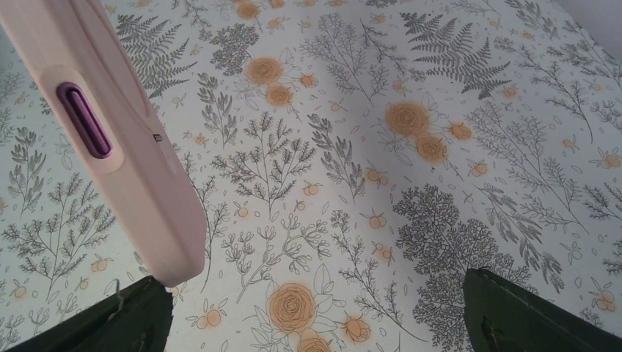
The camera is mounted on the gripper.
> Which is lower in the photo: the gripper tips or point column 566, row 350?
point column 566, row 350
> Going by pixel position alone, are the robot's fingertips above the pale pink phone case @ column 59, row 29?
no
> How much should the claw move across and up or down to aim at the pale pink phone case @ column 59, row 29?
61 millimeters left, 72 millimeters up
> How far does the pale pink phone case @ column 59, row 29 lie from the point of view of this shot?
~73 millimeters
